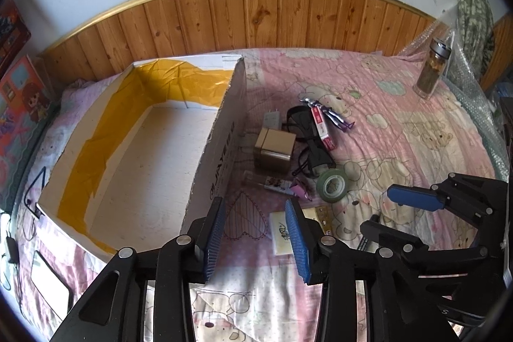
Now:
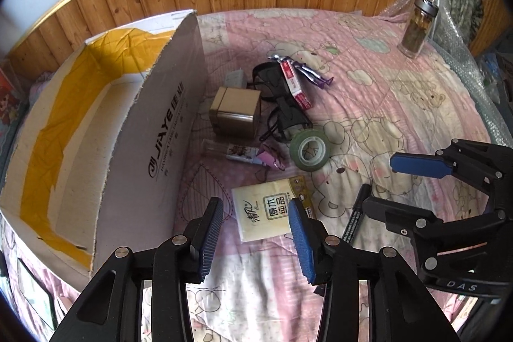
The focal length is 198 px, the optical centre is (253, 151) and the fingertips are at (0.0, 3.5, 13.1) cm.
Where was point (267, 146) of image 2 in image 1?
[298, 181]
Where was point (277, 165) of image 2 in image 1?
[306, 197]
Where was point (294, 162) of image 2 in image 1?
[319, 194]
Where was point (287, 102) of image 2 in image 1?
[315, 143]
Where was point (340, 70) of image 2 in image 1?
[360, 114]
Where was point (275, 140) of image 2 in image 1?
[305, 175]
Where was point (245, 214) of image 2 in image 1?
[279, 234]
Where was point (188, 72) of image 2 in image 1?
[237, 113]
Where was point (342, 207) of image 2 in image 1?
[354, 232]
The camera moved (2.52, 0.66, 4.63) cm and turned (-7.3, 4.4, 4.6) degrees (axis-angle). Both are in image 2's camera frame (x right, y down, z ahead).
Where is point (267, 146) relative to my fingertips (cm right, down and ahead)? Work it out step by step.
Match in image 1: (298, 181)
Lens distortion: too large to triangulate
Depth ~ 20.3 cm
Right of the camera = (x - centre x) * depth / focal length = (267 - 253) * 20.3 / 198 = 1.4 cm
Down from the camera = (y - centre y) * depth / focal length = (146 - 151) * 20.3 / 198 = -0.5 cm
From the fingertips = (right, down, depth) - fingertips = (1.4, -0.5, 20.3) - (0.0, 3.5, 13.1) = (1.4, -4.0, 7.2) cm
Between the fingers? no
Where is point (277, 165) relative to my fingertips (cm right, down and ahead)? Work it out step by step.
Match in image 1: (306, 197)
Lens distortion: too large to triangulate
Depth ~ 19.5 cm
Right of the camera = (x - centre x) * depth / focal length = (277 - 253) * 19.5 / 198 = 2.4 cm
Down from the camera = (y - centre y) * depth / focal length = (165 - 151) * 19.5 / 198 = 1.4 cm
From the fingertips = (right, down, depth) - fingertips = (2.4, 1.4, 19.5) - (0.0, 3.5, 13.1) = (2.4, -2.1, 6.4) cm
Between the fingers? no
